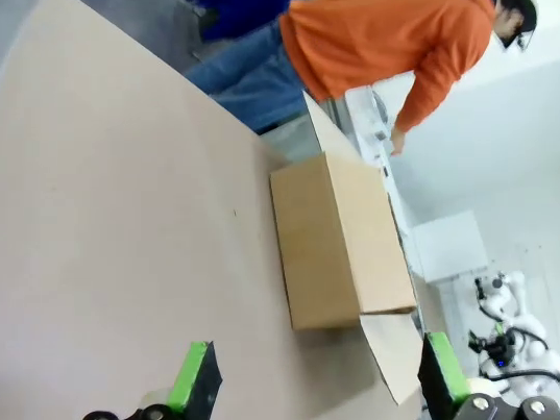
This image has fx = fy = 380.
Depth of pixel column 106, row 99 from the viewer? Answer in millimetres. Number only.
344
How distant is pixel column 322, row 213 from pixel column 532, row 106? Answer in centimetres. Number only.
224.6
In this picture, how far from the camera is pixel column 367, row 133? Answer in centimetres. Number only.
146.5
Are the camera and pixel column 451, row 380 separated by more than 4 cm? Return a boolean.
True
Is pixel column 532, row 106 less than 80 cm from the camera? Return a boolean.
False
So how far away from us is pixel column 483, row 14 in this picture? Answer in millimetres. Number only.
930
